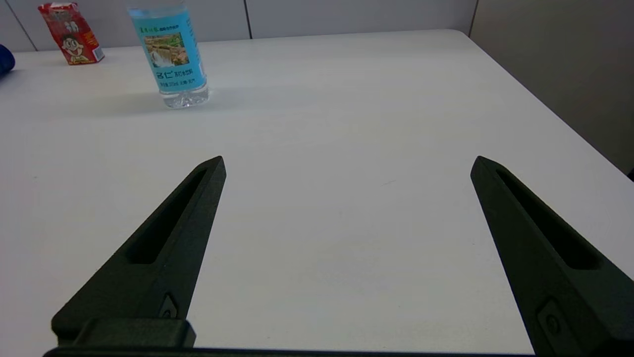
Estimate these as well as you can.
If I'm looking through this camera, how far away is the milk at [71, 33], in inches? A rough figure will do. 19 inches
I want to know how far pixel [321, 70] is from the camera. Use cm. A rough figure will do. 45 centimeters
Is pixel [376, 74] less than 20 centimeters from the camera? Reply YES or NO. NO
